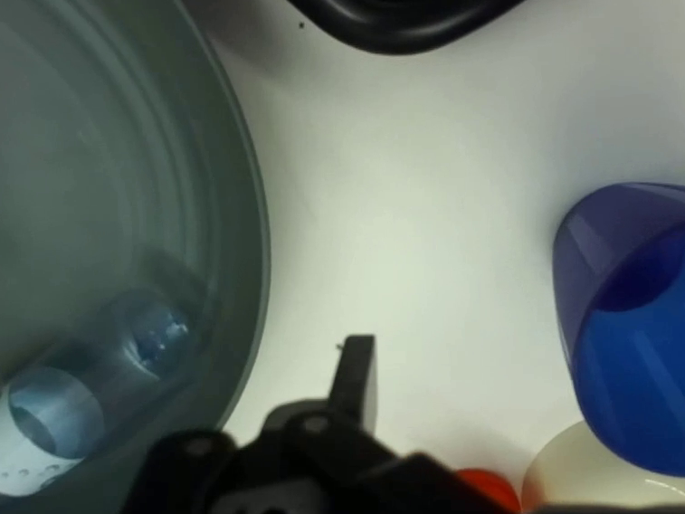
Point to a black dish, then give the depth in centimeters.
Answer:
[404, 28], 18.9 centimeters

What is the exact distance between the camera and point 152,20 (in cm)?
20.0

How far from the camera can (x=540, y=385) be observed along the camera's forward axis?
0.26 metres

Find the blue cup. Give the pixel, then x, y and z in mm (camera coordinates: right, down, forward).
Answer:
(657, 354), at (108, 33, 216)

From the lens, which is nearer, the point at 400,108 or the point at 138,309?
the point at 400,108

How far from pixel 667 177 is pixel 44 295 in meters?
0.23

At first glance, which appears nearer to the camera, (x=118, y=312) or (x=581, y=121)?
(x=581, y=121)

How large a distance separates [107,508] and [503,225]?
6.94 inches

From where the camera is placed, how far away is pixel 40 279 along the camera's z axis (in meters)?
0.25

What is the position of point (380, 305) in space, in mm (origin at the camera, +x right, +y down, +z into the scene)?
(15, 19, 253)

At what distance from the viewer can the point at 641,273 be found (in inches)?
9.24

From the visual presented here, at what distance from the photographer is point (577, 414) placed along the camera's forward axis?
0.27 m

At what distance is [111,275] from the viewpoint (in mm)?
250

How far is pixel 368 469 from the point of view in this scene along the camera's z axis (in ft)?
0.32

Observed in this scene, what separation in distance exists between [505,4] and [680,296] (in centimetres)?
12.2

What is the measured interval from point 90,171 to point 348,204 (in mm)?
87

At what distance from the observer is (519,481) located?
27.9 cm

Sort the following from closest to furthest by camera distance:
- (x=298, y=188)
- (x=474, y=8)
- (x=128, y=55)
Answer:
(x=474, y=8), (x=128, y=55), (x=298, y=188)

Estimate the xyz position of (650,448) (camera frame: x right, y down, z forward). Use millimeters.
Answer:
(89, 56, 182)

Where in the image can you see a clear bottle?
(37, 426)
